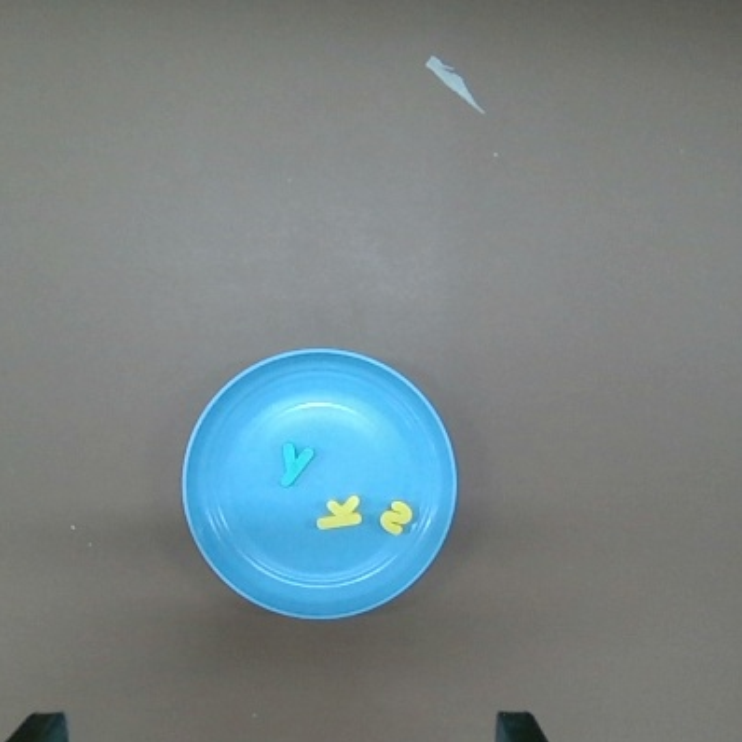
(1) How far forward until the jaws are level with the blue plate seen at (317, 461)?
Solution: The blue plate seen at (317, 461) is 37.6 cm ahead.
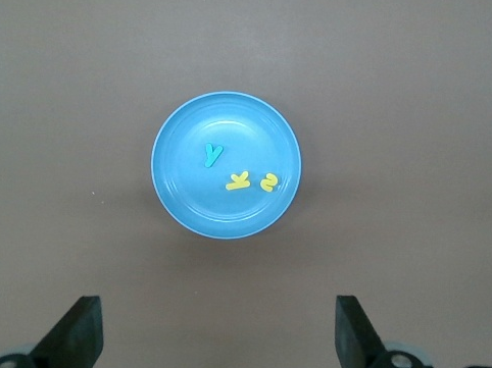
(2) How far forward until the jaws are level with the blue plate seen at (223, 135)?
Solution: The blue plate seen at (223, 135) is 37.6 cm ahead.
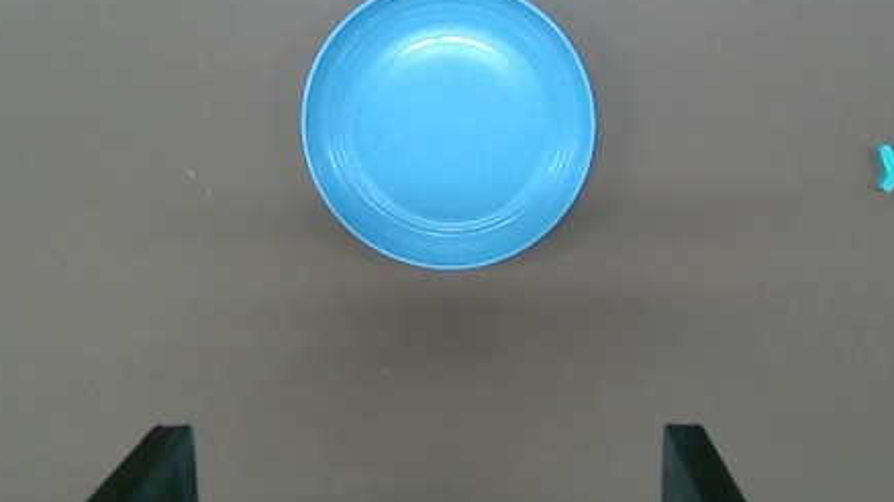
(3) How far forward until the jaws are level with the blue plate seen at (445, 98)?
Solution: The blue plate seen at (445, 98) is 38.9 cm ahead.
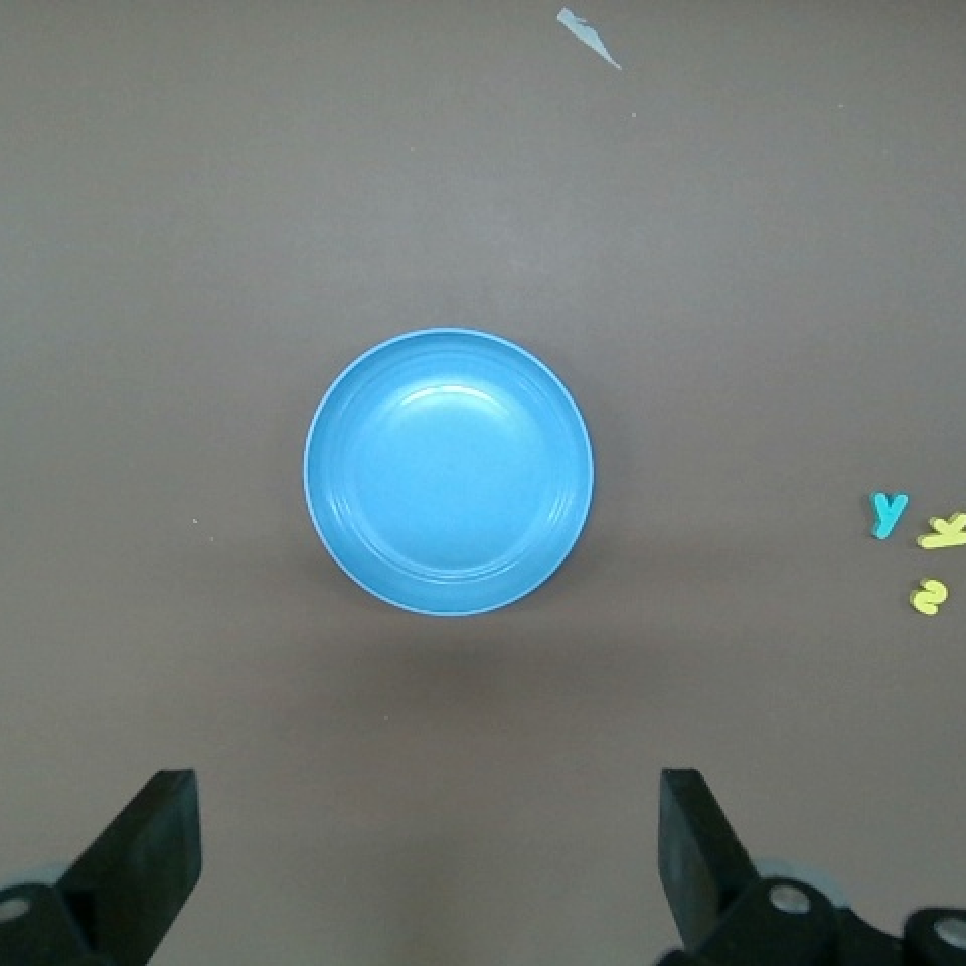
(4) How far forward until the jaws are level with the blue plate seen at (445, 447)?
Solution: The blue plate seen at (445, 447) is 38.9 cm ahead.
